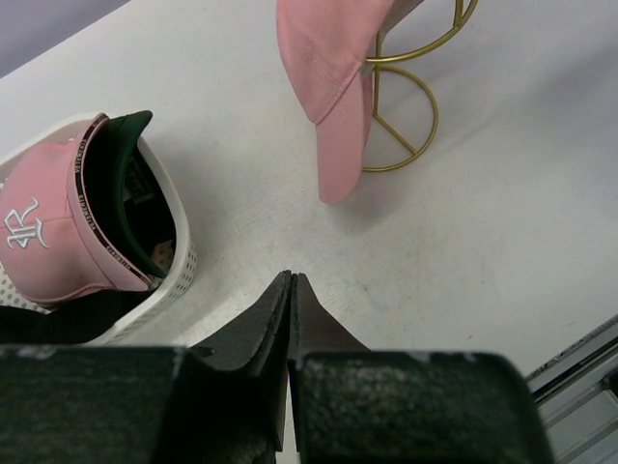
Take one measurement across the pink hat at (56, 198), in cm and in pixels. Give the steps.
Real size ~ 15.0 cm
Edges: (42, 143), (82, 295)
Apparent size = sqrt((82 - 42)**2 + (295 - 143)**2) = 157 px
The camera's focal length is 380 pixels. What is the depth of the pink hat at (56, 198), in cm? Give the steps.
Distance from the camera = focal length * real size / apparent size = 380 * 15.0 / 157 = 36.3 cm
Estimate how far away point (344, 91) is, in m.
0.290
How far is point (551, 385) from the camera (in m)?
0.357
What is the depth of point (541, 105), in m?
0.432
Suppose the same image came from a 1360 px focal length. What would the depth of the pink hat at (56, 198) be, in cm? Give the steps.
Distance from the camera = focal length * real size / apparent size = 1360 * 15.0 / 157 = 129.9 cm
